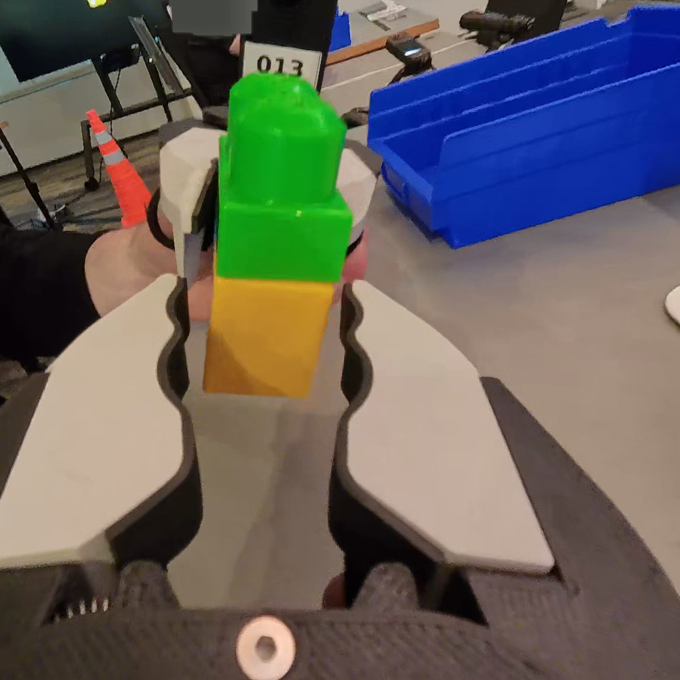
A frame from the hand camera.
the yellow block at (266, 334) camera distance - 125mm
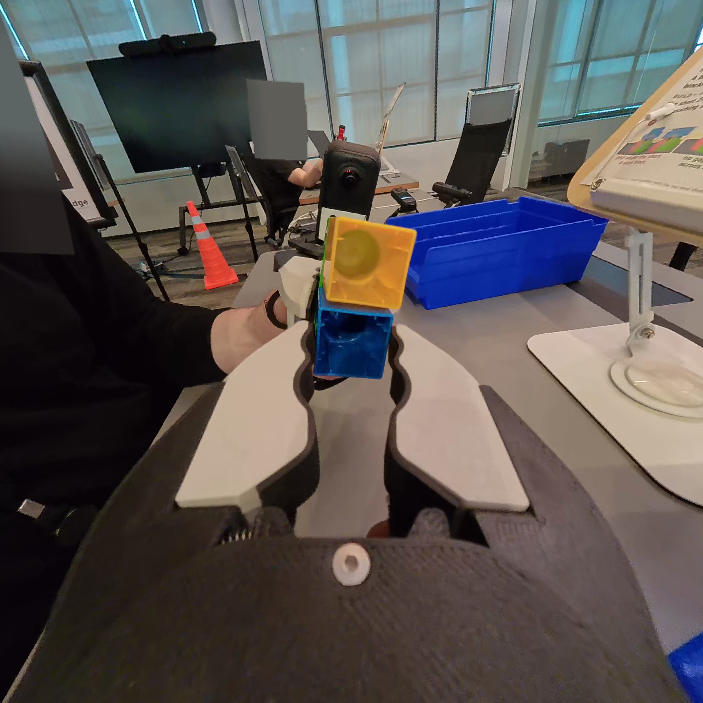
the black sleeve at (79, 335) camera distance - 289mm
